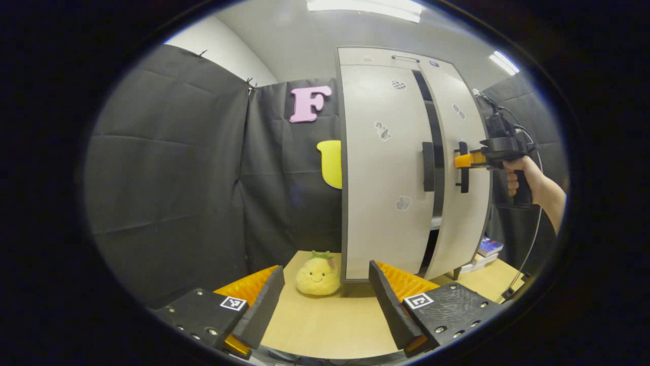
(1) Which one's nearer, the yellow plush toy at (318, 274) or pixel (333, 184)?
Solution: the yellow plush toy at (318, 274)
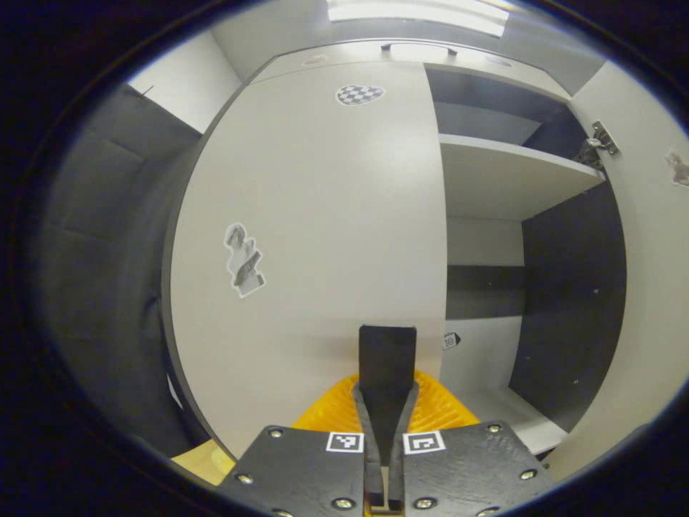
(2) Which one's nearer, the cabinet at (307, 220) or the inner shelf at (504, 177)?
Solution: the cabinet
